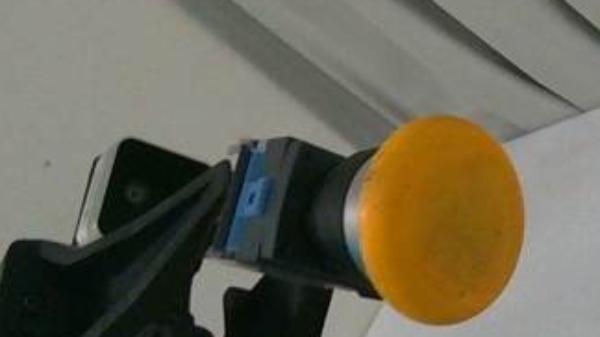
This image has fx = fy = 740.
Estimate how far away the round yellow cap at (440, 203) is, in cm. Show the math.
Physical size ≈ 3.6 cm
Endpoints: (440, 115), (440, 323)
Apparent size = 323 - 115 = 208 px
Depth = focal length · physical size / apparent size = 740 · 3.6 / 208 = 12.8 cm
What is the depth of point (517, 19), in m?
0.722
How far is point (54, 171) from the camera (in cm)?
84.7
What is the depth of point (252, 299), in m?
0.233
